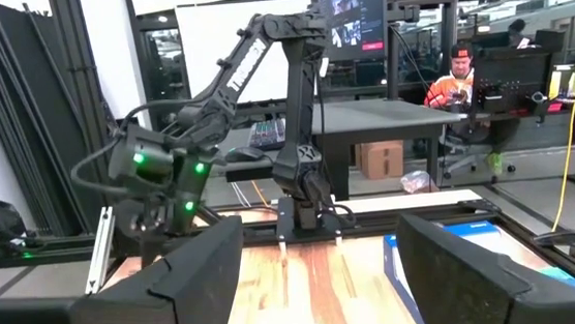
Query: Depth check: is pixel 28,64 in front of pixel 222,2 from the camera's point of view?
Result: yes
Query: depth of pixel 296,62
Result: 586 mm
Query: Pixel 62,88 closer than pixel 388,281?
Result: no
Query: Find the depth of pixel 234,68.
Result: 499 mm
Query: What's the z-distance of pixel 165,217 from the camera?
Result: 442 mm
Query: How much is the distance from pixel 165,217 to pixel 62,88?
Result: 2703 mm
